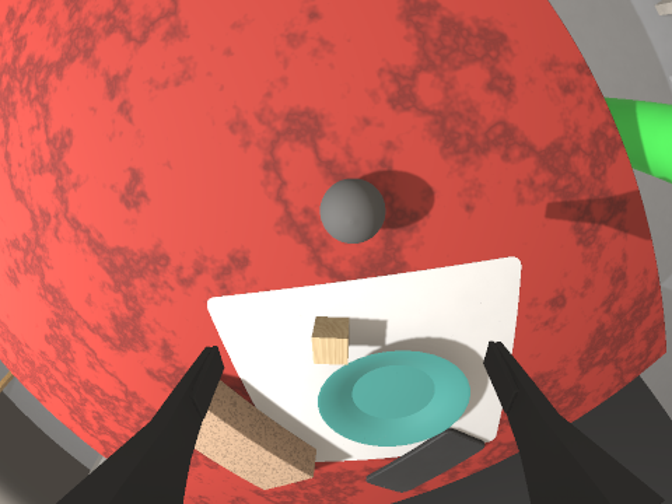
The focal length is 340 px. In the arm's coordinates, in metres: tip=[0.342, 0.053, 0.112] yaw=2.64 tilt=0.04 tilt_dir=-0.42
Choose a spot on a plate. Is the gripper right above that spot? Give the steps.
Plate: at (394, 398)
Going straight down, the gripper lands at: (358, 235)
Offset right in the image ≈ 0.035 m
Offset up in the image ≈ -0.191 m
Image right, in the arm's axes = (cos(yaw), sin(yaw)) = (cos(2.64), sin(2.64)) = (-0.877, 0.481)
Image up, in the arm's axes = (-sin(yaw), cos(yaw)) = (-0.481, -0.877)
Move = offset right * image right + offset up * image up = 0.035 * (-0.877, 0.481) + (-0.191) * (-0.481, -0.877) = (0.061, 0.184) m
Goal = tip + move = (0.342, 0.053) + (0.061, 0.184) = (0.403, 0.237) m
Length of the move = sqrt(0.061^2 + 0.184^2) = 0.194 m
Lined up (within 0.02 m)? 0.194 >= 0.02, so no
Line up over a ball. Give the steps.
Ball: at (352, 210)
Going straight down, the gripper lands at: (358, 235)
Offset right in the image ≈ -0.004 m
Offset up in the image ≈ 0.016 m
Image right, in the arm's axes = (cos(yaw), sin(yaw)) = (cos(2.64), sin(2.64)) = (-0.877, 0.481)
Image up, in the arm's axes = (-sin(yaw), cos(yaw)) = (-0.481, -0.877)
Move = offset right * image right + offset up * image up = -0.004 * (-0.877, 0.481) + 0.016 * (-0.481, -0.877) = (-0.004, -0.016) m
Goal = tip + move = (0.342, 0.053) + (-0.004, -0.016) = (0.338, 0.037) m
Length of the move = sqrt((-0.004)^2 + (-0.016)^2) = 0.016 m
Lined up before the move (within 0.02 m)? 0.016 < 0.02, so yes
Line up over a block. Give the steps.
Block: at (331, 340)
Going straight down, the gripper lands at: (358, 235)
Offset right in the image ≈ -0.022 m
Offset up in the image ≈ -0.093 m
Image right, in the arm's axes = (cos(yaw), sin(yaw)) = (cos(2.64), sin(2.64)) = (-0.877, 0.481)
Image up, in the arm's axes = (-sin(yaw), cos(yaw)) = (-0.481, -0.877)
Move = offset right * image right + offset up * image up = -0.022 * (-0.877, 0.481) + (-0.093) * (-0.481, -0.877) = (0.064, 0.071) m
Goal = tip + move = (0.342, 0.053) + (0.064, 0.071) = (0.406, 0.124) m
Length of the move = sqrt(0.064^2 + 0.071^2) = 0.096 m
Lined up before the move (within 0.02 m)? 0.096 >= 0.02, so no
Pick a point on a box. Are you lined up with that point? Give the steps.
Box: at (252, 443)
Going straight down, the gripper lands at: (358, 235)
Offset right in the image ≈ -0.111 m
Offset up in the image ≈ -0.230 m
Image right, in the arm's axes = (cos(yaw), sin(yaw)) = (cos(2.64), sin(2.64)) = (-0.877, 0.481)
Image up, in the arm's axes = (-sin(yaw), cos(yaw)) = (-0.481, -0.877)
Move = offset right * image right + offset up * image up = -0.111 * (-0.877, 0.481) + (-0.230) * (-0.481, -0.877) = (0.208, 0.148) m
Goal = tip + move = (0.342, 0.053) + (0.208, 0.148) = (0.550, 0.201) m
Length of the move = sqrt(0.208^2 + 0.148^2) = 0.255 m
Lined up (within 0.02 m)? 0.255 >= 0.02, so no
